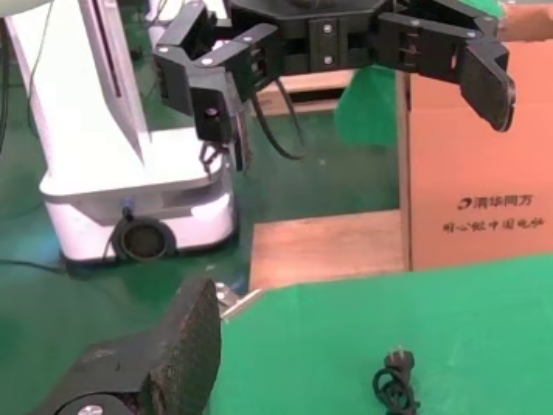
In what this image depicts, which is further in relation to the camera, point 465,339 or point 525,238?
point 525,238

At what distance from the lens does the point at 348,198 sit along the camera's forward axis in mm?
2764

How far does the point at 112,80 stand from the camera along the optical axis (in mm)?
2349

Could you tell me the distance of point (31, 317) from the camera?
8.200 ft

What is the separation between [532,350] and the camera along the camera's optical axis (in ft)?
2.65

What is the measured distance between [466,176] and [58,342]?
1472mm

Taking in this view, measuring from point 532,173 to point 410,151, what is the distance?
32.2 centimetres

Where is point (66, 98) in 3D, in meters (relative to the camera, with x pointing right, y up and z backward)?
(-0.656, 0.341, -2.348)

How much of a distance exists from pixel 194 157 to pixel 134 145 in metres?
0.22

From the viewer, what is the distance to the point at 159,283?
2.56 meters

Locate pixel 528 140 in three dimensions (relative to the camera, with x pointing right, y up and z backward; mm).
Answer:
(615, 166, -1595)

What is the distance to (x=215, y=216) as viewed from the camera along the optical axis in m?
2.57

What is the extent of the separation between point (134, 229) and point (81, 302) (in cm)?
31.5

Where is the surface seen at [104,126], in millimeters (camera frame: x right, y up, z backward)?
(-554, 262, -2409)

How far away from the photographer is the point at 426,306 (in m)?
0.92

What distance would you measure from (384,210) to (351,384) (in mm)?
1875

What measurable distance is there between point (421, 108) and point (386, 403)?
949 mm

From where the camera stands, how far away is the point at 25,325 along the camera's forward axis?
2.47 m

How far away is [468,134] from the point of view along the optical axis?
5.223 feet

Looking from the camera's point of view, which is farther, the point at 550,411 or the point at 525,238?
the point at 525,238
